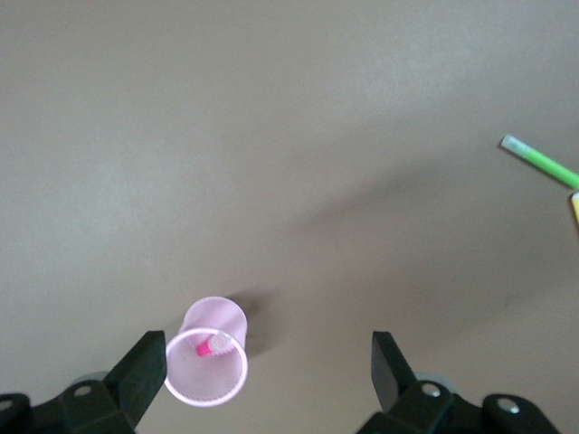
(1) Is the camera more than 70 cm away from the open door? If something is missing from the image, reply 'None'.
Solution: None
(2) Depth reading at the point at (x=450, y=115) (cm)?
Solution: 45.3 cm
(3) Can the camera see the pale pink cup right now?
Solution: yes
